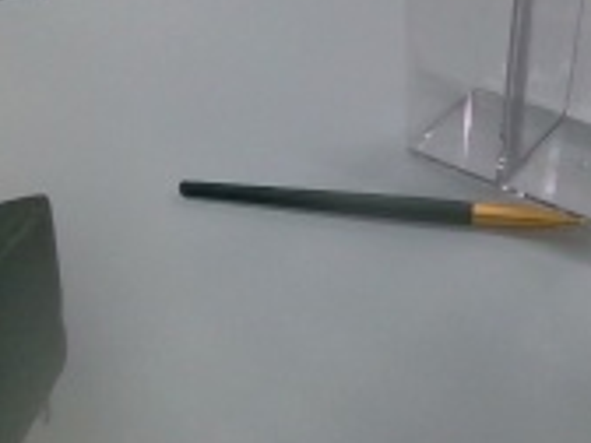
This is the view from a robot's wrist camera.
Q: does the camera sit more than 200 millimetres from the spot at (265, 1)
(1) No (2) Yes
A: 2
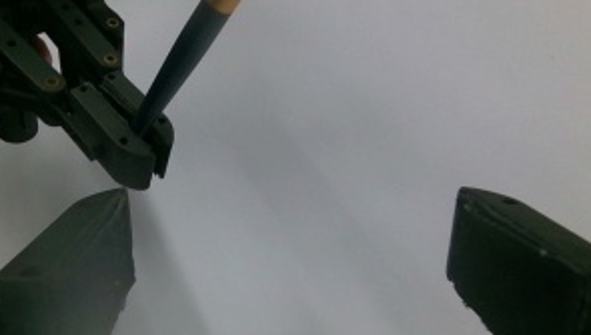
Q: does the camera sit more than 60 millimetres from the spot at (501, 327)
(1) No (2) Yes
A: 2
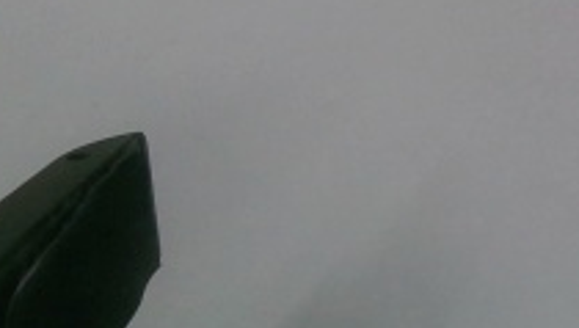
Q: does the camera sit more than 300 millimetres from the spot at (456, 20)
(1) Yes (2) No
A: 2
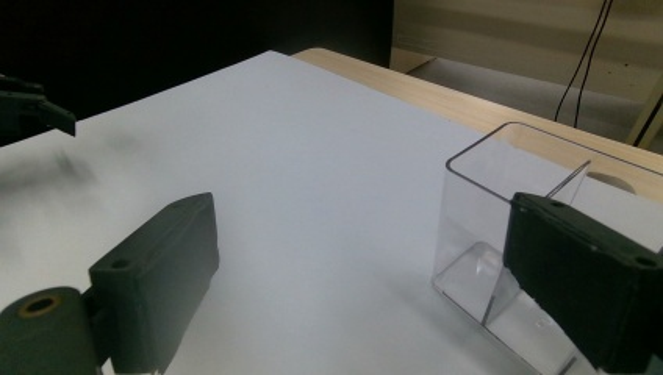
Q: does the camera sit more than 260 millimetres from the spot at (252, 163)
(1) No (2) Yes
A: 2
